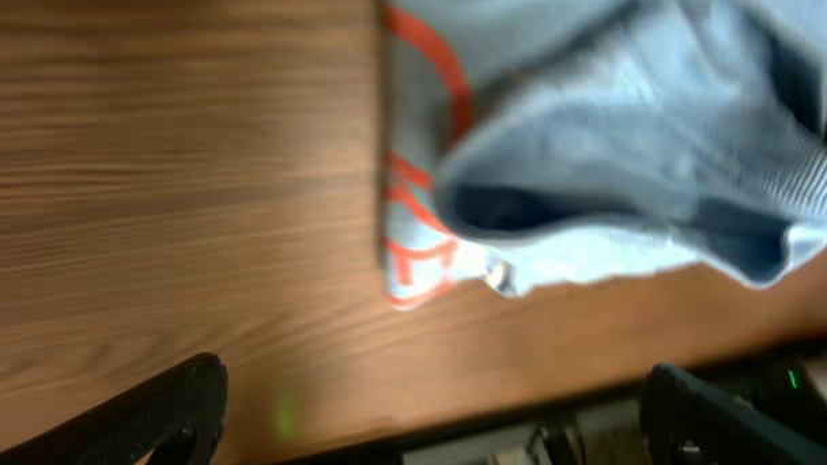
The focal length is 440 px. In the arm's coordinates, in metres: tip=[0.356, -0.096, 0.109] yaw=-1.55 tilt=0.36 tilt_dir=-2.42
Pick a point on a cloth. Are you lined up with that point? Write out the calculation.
Cloth: pixel (608, 152)
Spot straight below the gripper: (368, 117)
Offset right in the picture ≈ 0.083 m
Offset up in the picture ≈ 0.001 m
Picture right, in the arm's axes = (cos(yaw), sin(yaw)) = (cos(-1.55), sin(-1.55)) = (0.021, -1.000)
Picture up, in the arm's axes = (-sin(yaw), cos(yaw)) = (1.000, 0.021)
Move = offset right · picture right + offset up · picture up = 0.083 · (0.021, -1.000) + 0.001 · (1.000, 0.021) = (0.003, -0.083) m
Target = tip + move = (0.356, -0.096) + (0.003, -0.083) = (0.359, -0.179) m
Length of the move = √(0.003² + (-0.083)²) = 0.083 m
Lined up (within 0.02 m)? 0.083 ≥ 0.02, so no
